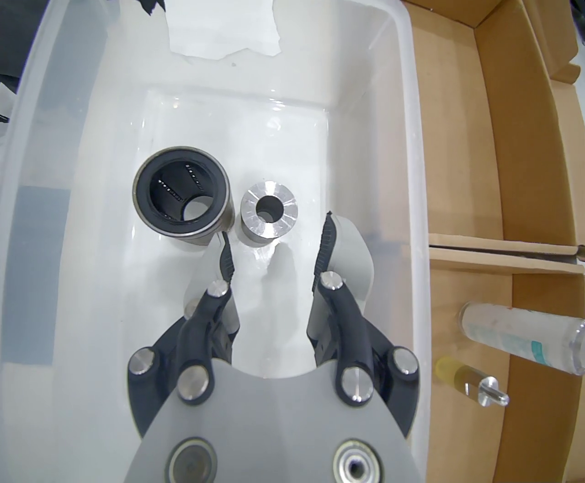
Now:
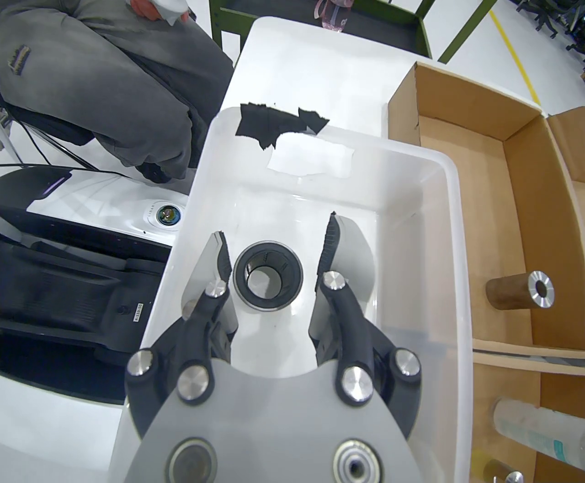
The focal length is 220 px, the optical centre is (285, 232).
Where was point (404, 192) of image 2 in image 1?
[353, 71]
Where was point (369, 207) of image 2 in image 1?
[316, 104]
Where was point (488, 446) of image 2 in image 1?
[458, 352]
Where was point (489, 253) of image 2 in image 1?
[458, 152]
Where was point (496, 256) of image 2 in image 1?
[465, 156]
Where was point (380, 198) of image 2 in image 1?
[327, 87]
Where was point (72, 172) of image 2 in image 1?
out of view
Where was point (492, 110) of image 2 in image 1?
out of view
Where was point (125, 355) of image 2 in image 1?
hidden
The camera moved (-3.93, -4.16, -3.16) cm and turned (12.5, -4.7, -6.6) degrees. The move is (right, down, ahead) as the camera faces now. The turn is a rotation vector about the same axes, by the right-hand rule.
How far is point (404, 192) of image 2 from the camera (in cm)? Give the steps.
In image 1: (353, 71)
Lens distortion: too large to triangulate
Depth by eye ≈ 21.7 cm
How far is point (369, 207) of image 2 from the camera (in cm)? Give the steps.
In image 1: (316, 104)
Lens distortion: small
With the camera's turn undone = (316, 104) rotated by (-12.5, 4.7, 6.6) degrees = (342, 165)
Shift in y = 165 − 207 = -42 px
Pixels from centre = 165 − 232 = -67 px
Depth = (focal length × move down − pixels from centre × move ahead) ÷ shift = (220 × (-4.16) − (-67) × (-3.16)) ÷ (-42) = (-915.2 − 211.72) ÷ (-42) = -1126.92 ÷ (-42) = 26.8 cm
